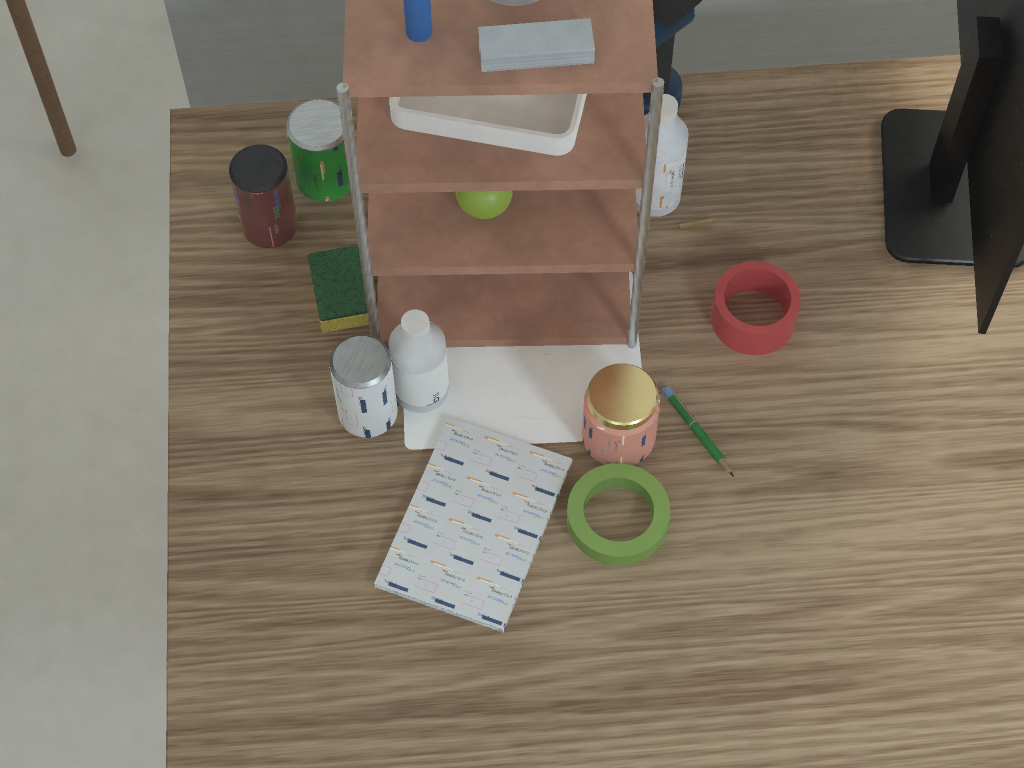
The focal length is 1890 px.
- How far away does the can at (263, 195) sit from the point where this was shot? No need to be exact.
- 7 feet
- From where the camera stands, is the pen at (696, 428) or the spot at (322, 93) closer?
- the pen at (696, 428)
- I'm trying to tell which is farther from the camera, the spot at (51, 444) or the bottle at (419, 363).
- the spot at (51, 444)
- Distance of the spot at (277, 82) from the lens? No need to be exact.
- 8 feet
